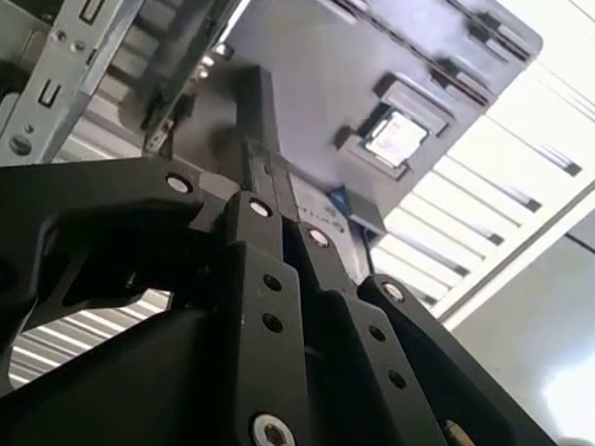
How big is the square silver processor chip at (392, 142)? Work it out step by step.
True size ≈ 3.6 cm
Edge pixels: (380, 160), (410, 119)
Size in pixels = √((410 − 380)² + (160 − 119)²) = 51 px
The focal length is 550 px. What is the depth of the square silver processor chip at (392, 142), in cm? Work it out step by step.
Distance from the camera = focal length × true size ÷ size in pixels = 550 × 3.6 ÷ 51 = 38.8 cm
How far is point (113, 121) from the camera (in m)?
0.40
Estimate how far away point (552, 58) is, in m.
0.37
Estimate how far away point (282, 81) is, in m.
0.37
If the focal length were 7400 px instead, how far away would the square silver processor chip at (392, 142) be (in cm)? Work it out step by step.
Distance from the camera = focal length × true size ÷ size in pixels = 7400 × 3.6 ÷ 51 = 522.4 cm
